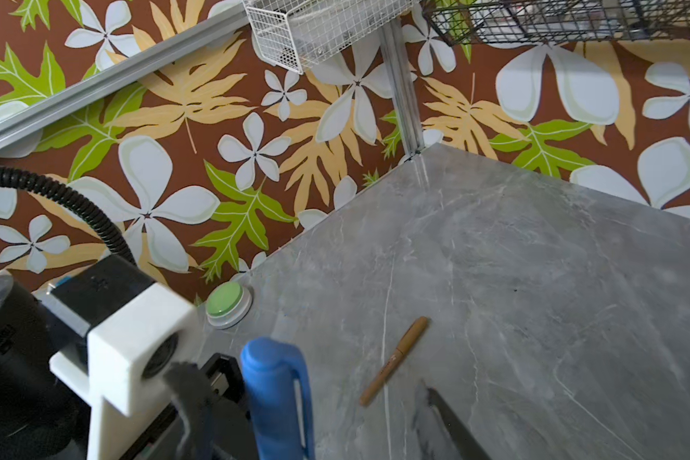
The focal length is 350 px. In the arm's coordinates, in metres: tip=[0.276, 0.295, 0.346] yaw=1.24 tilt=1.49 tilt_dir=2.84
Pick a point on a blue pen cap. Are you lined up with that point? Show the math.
Blue pen cap: pixel (272, 361)
Spot straight below the gripper: (307, 410)
Error right in the image ≈ -0.004 m
Error up in the image ≈ 0.004 m
Image right, in the arm's axes = (cos(yaw), sin(yaw)) = (cos(1.24), sin(1.24)) = (0.325, 0.946)
Image up, in the arm's axes = (-sin(yaw), cos(yaw)) = (-0.946, 0.325)
Move = error right × image right + error up × image up = -0.004 × (0.325, 0.946) + 0.004 × (-0.946, 0.325) = (-0.005, -0.002) m
Goal = tip + move = (0.276, 0.295) + (-0.005, -0.002) = (0.271, 0.293) m
Distance to move = √((-0.005)² + (-0.002)²) = 0.005 m
Lined up (within 0.02 m)? 0.005 < 0.02, so yes
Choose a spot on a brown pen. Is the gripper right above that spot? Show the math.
Brown pen: pixel (404, 346)
Spot straight below the gripper: (307, 410)
Error right in the image ≈ 0.018 m
Error up in the image ≈ 0.252 m
Image right, in the arm's axes = (cos(yaw), sin(yaw)) = (cos(1.24), sin(1.24)) = (0.325, 0.946)
Image up, in the arm's axes = (-sin(yaw), cos(yaw)) = (-0.946, 0.325)
Move = error right × image right + error up × image up = 0.018 × (0.325, 0.946) + 0.252 × (-0.946, 0.325) = (-0.233, 0.099) m
Goal = tip + move = (0.276, 0.295) + (-0.233, 0.099) = (0.043, 0.394) m
Distance to move = √((-0.233)² + 0.099²) = 0.253 m
Lined up (within 0.02 m)? 0.253 ≥ 0.02, so no
